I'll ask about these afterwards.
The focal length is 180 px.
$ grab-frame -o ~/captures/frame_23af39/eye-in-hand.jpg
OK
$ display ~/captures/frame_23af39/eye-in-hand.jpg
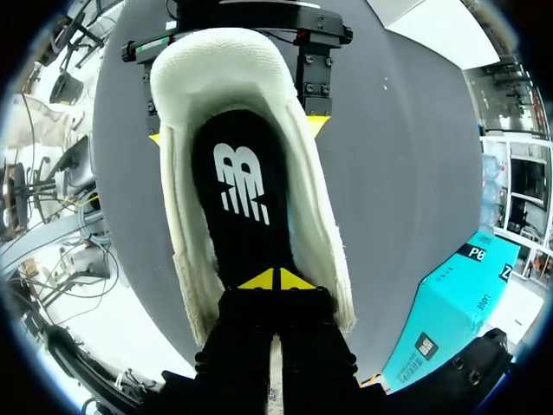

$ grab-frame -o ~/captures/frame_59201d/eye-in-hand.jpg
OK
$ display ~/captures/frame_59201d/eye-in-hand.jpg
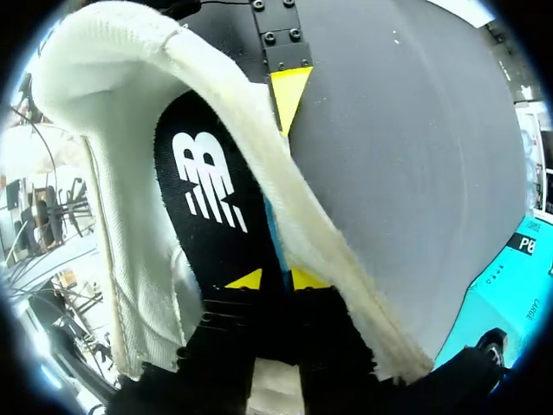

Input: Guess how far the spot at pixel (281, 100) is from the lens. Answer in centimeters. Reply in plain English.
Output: About 8.1 cm from the camera.
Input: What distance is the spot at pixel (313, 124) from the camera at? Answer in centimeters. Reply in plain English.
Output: It's about 10.9 cm away.
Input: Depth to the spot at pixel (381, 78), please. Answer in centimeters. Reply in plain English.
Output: Roughly 9.6 cm.
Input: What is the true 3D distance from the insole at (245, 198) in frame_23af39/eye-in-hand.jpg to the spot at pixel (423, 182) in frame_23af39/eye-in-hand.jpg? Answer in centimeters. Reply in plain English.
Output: My estimate is 22.3 cm.
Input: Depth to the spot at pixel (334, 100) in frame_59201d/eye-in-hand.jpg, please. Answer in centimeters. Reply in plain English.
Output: Somewhere near 10.4 cm.
